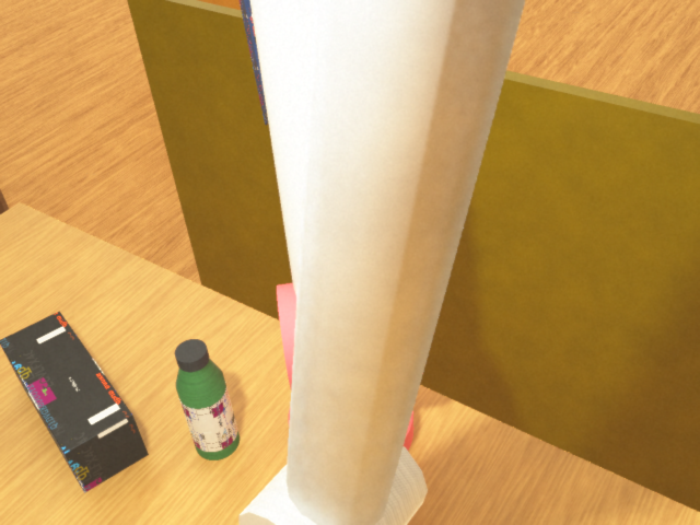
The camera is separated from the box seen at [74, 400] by 78.1 cm.
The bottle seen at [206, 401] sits 73.8 cm from the camera.
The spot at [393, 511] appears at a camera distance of 58.4 cm.
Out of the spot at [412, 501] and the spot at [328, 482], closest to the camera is the spot at [328, 482].
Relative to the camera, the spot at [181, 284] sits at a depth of 100.6 cm.
